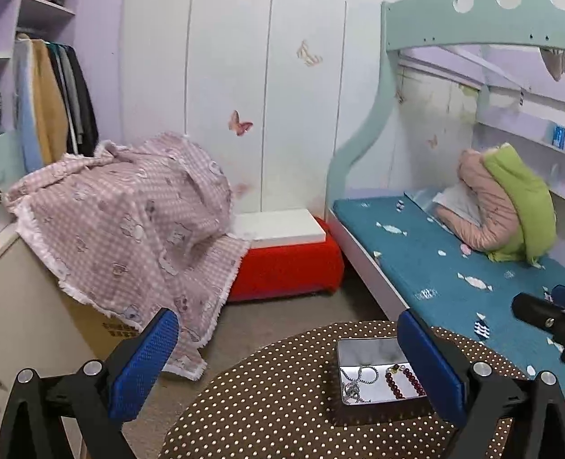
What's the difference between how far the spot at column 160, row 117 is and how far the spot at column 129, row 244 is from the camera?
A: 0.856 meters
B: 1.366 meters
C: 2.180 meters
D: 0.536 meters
D
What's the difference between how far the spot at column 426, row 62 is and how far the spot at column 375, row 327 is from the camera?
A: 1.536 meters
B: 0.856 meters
B
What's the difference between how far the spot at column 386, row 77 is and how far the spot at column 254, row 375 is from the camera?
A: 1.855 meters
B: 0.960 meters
B
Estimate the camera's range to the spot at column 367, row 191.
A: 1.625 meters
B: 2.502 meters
A
